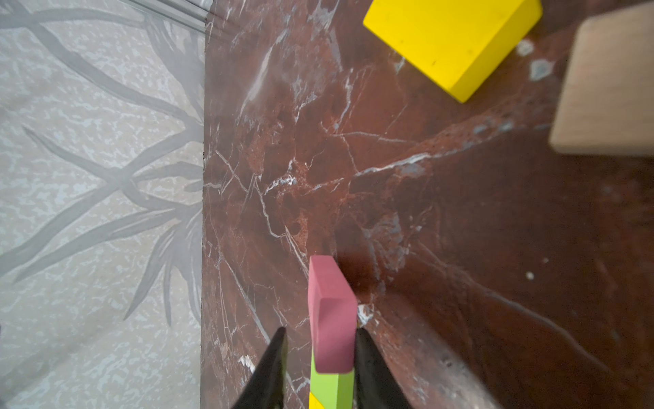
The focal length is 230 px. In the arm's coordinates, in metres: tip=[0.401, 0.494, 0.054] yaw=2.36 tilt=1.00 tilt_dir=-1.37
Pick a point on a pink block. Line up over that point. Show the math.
Pink block: pixel (331, 315)
Spot straight below the gripper: (321, 336)
Error right in the image: about 0.009 m
Error up in the image: about 0.012 m
Image right, in the arm's axes = (cos(yaw), sin(yaw)) = (cos(2.36), sin(2.36)) = (-0.710, 0.704)
Image up, in the arm's axes = (-sin(yaw), cos(yaw)) = (-0.704, -0.710)
Move = error right * image right + error up * image up = 0.009 * (-0.710, 0.704) + 0.012 * (-0.704, -0.710) = (-0.015, -0.002) m
Goal = tip + move = (0.401, 0.494) + (-0.015, -0.002) = (0.386, 0.492) m
Distance to move = sqrt((-0.015)^2 + (-0.002)^2) = 0.015 m
Lined up to begin with (within 0.02 m)? 0.015 < 0.02, so yes
